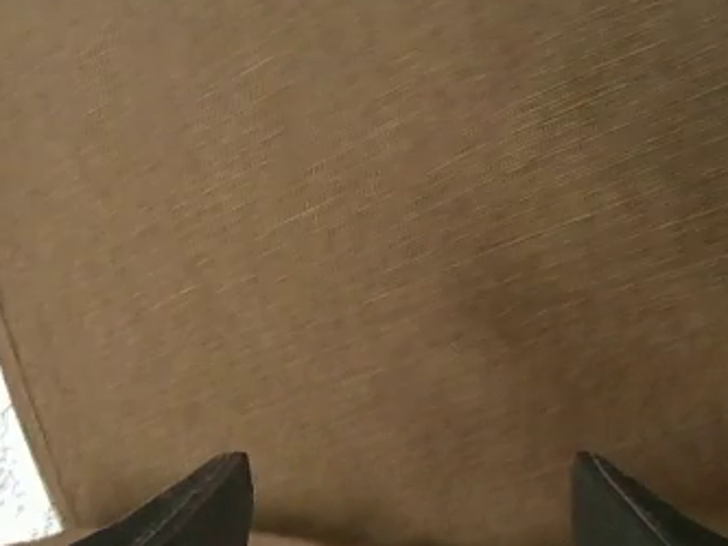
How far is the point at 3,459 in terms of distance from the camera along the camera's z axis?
0.33m

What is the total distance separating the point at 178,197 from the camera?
265mm

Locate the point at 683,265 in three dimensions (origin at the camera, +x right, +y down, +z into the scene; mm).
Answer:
(69, -2, 182)

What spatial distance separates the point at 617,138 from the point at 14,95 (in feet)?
0.69

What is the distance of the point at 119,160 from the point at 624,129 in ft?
0.53

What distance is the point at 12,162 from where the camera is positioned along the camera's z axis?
12.12 inches

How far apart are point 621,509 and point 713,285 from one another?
3.32 inches

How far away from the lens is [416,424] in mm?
222

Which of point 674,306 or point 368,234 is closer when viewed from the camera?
point 674,306

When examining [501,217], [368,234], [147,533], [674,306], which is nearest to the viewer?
[147,533]

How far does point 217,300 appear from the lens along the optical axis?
0.850 feet

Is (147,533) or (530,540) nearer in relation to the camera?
(147,533)

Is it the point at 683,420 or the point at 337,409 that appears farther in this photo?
the point at 337,409

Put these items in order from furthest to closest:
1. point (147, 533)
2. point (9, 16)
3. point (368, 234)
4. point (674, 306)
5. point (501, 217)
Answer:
point (9, 16) → point (368, 234) → point (501, 217) → point (674, 306) → point (147, 533)

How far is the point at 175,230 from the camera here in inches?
10.50

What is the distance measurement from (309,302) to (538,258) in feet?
0.23

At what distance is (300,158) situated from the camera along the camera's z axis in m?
0.24

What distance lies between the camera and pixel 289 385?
0.25 meters

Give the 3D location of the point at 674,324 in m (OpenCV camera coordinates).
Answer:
(0.068, 0.011, 0.183)

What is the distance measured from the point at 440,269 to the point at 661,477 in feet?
0.24

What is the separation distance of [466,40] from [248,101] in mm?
69

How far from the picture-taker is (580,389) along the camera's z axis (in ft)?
0.65

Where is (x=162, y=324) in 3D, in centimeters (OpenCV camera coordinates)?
(-6.3, 1.6, 27.3)
